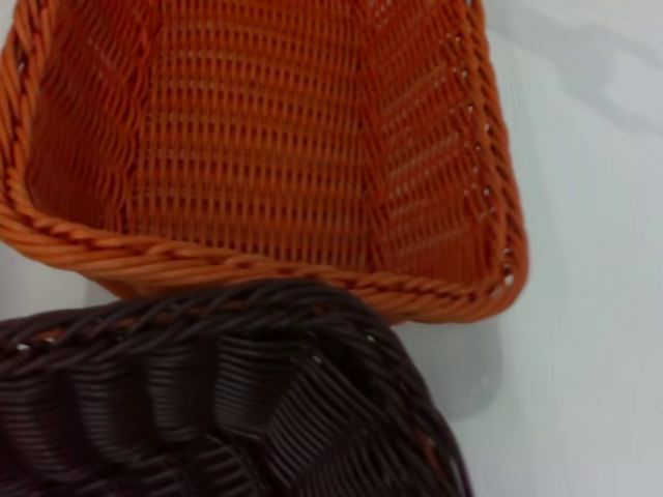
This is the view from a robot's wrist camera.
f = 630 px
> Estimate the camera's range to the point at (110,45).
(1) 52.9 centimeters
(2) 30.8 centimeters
2
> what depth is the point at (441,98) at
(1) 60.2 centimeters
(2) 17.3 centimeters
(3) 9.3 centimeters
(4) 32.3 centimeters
4
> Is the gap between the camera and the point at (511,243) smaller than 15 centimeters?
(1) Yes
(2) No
2
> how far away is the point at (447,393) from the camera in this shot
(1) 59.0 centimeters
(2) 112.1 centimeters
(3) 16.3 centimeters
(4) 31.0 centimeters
4
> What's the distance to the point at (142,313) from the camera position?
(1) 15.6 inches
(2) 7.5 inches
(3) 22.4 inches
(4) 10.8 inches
2
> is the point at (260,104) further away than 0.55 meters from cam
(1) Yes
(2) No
2
